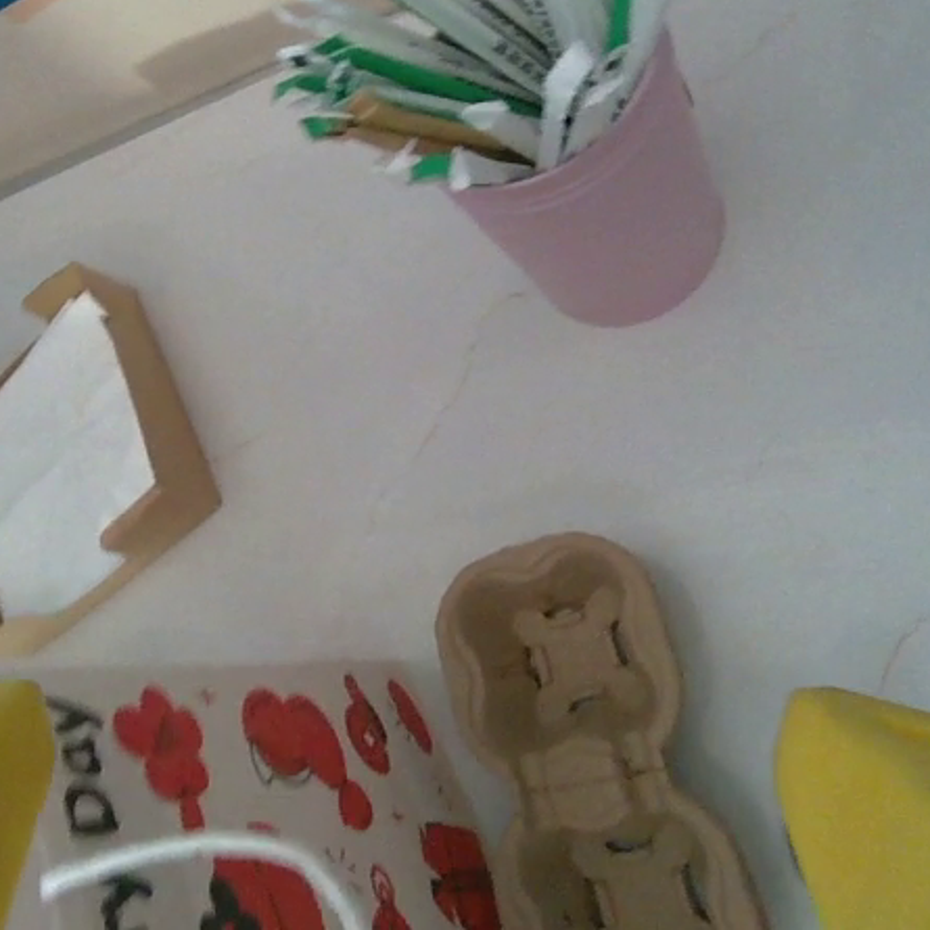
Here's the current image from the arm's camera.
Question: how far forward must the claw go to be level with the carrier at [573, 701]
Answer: About 227 mm

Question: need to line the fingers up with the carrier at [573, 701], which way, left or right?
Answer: Right

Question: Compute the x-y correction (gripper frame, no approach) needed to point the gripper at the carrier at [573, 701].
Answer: 80 mm right / 224 mm down

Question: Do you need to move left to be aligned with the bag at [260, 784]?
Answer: Yes

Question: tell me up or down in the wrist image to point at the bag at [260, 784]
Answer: Down

